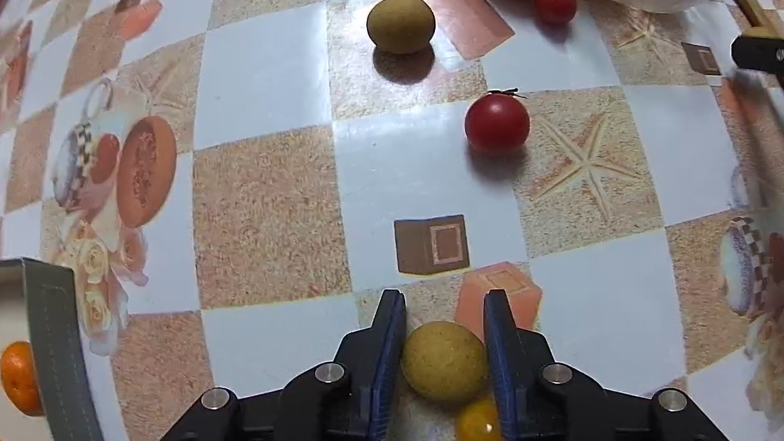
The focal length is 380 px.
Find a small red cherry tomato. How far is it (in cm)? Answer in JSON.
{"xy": [497, 119], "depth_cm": 12.8}
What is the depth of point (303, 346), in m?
0.125
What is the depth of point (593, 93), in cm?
15.5
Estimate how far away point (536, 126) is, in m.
0.149
